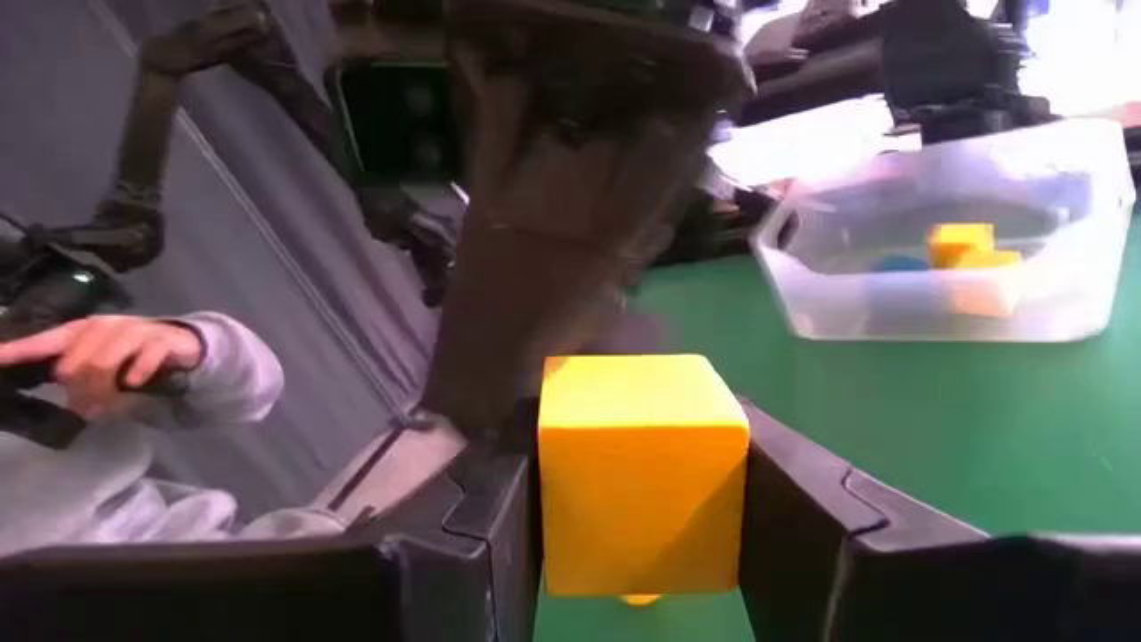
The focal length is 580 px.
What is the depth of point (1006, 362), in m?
0.334
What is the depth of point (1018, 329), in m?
0.338
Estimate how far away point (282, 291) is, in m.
2.000
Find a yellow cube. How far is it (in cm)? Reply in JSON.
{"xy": [644, 468], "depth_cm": 8.2}
